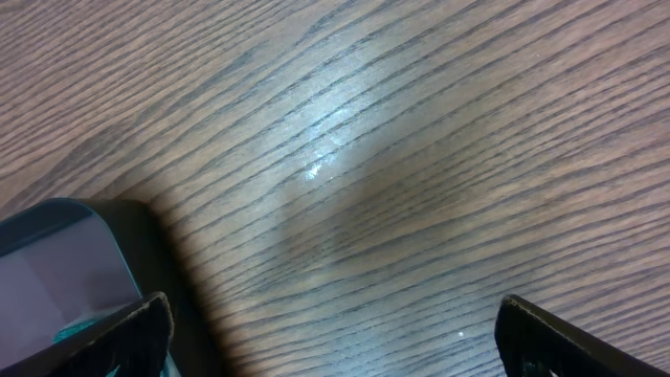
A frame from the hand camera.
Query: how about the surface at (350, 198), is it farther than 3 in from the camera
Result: yes
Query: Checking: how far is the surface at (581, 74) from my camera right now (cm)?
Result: Maybe 16.4 cm.
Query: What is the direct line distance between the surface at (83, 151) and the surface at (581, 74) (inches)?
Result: 10.6 in
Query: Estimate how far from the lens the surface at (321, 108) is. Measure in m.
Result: 0.178 m from the camera.
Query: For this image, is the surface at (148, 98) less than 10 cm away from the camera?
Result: no
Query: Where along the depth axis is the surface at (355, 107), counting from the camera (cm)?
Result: Depth: 17.6 cm.
